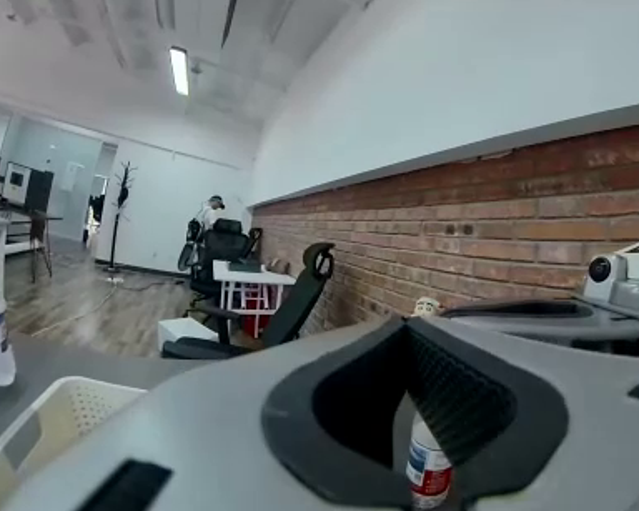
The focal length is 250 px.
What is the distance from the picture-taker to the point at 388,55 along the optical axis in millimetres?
931

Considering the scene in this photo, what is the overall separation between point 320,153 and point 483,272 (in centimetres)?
124.3

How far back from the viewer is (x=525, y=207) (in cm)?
51.2

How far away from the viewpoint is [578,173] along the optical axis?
0.369m

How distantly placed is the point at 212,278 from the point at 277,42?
2714mm

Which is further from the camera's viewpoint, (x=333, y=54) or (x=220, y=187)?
(x=220, y=187)

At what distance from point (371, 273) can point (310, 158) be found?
978mm

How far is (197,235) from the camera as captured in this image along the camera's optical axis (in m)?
3.947

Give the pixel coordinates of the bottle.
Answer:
(430, 461)

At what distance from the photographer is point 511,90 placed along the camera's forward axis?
407 millimetres

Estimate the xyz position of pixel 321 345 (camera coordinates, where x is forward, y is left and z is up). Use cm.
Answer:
(9.7, 0.0, -3.4)

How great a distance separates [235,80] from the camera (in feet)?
10.955

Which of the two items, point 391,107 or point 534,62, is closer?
point 534,62

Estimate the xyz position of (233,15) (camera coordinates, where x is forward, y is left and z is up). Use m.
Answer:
(2.040, 1.144, 2.448)

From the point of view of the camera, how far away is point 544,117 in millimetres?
342

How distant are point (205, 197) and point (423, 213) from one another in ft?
14.792

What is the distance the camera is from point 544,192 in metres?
0.455

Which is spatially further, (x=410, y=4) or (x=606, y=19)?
(x=410, y=4)
